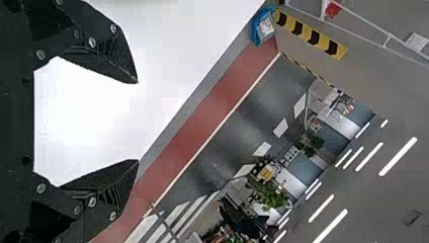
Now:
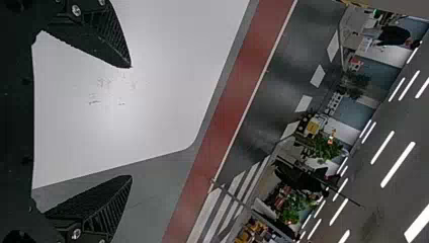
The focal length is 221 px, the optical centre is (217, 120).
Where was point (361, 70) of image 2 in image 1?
[319, 132]
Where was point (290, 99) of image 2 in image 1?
[252, 142]
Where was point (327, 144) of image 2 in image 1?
[275, 193]
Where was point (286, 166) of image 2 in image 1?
[231, 206]
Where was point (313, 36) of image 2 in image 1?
[284, 92]
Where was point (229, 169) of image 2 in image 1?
[173, 196]
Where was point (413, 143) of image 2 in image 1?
[346, 211]
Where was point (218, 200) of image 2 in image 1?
[151, 228]
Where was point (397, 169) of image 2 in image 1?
[328, 232]
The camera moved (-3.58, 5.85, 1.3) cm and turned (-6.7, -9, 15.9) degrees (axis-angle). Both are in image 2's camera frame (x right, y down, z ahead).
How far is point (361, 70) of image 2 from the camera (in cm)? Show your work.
Same point in image 1: (319, 132)
Lens distortion: small
Without the rotation = (319, 132) rotated by (6.7, 9, -15.9) degrees = (361, 70)
Parallax in x = 361 - 361 = 0 px, too small to triangulate
Depth ~ 1233.4 cm
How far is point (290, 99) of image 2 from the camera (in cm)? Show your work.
Same point in image 1: (252, 142)
Lens distortion: small
Without the rotation = (252, 142) rotated by (6.7, 9, -15.9) degrees = (290, 101)
Parallax in y = 101 - 99 = 2 px, too small to triangulate
Depth ~ 524.1 cm
